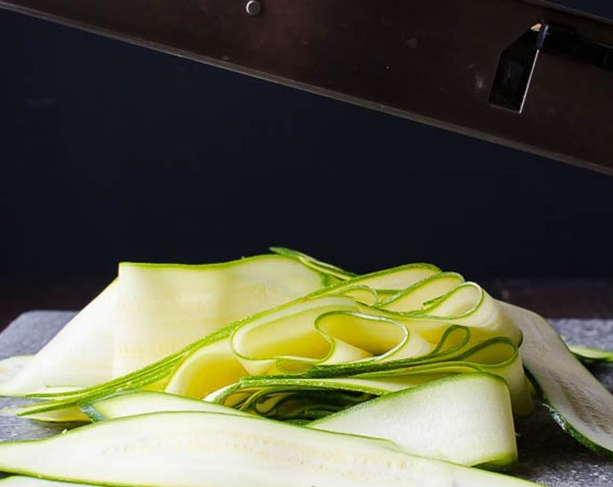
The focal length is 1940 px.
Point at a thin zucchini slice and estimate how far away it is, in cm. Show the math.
Pixel: (197, 302)
Opposite edges: (115, 330), (318, 273)
Apparent span = sqrt((318 - 115)^2 + (330 - 273)^2) = 211 px
Actual span: about 6.5 cm
Distance from the camera = focal length * actual span / apparent span = 1940 * 6.5 / 211 = 59.8 cm
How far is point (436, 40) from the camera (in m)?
0.534
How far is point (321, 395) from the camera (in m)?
0.553
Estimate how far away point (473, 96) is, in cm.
53.7
